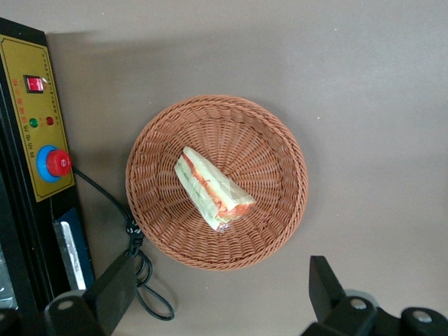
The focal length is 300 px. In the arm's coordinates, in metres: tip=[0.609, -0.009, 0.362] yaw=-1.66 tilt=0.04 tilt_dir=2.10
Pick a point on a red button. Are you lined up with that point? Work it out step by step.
Red button: pixel (58, 161)
Going straight down, the gripper lands at: (245, 158)
Gap right in the picture ≈ -0.278 m
Gap up in the picture ≈ 0.007 m
Picture right, in the arm's axes = (cos(yaw), sin(yaw)) = (cos(-1.66), sin(-1.66)) = (-0.089, -0.996)
Picture up, in the arm's axes = (-sin(yaw), cos(yaw)) = (0.996, -0.089)
Move = gap right * picture right + gap up * picture up = -0.278 * (-0.089, -0.996) + 0.007 * (0.996, -0.089) = (0.032, 0.276) m
New position = tip + move = (0.609, -0.009) + (0.032, 0.276) = (0.641, 0.267) m
Length of the move = sqrt(0.032^2 + 0.276^2) = 0.278 m
Lined up (within 0.02 m)? 0.278 >= 0.02, so no
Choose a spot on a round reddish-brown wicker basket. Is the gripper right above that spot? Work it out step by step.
Round reddish-brown wicker basket: pixel (233, 131)
Going straight down, the gripper lands at: (245, 158)
Gap right in the picture ≈ -0.020 m
Gap up in the picture ≈ 0.044 m
Picture right, in the arm's axes = (cos(yaw), sin(yaw)) = (cos(-1.66), sin(-1.66)) = (-0.089, -0.996)
Picture up, in the arm's axes = (-sin(yaw), cos(yaw)) = (0.996, -0.089)
Move = gap right * picture right + gap up * picture up = -0.020 * (-0.089, -0.996) + 0.044 * (0.996, -0.089) = (0.046, 0.016) m
New position = tip + move = (0.609, -0.009) + (0.046, 0.016) = (0.655, 0.007) m
Length of the move = sqrt(0.046^2 + 0.016^2) = 0.049 m
Lined up (within 0.02 m)? 0.049 >= 0.02, so no
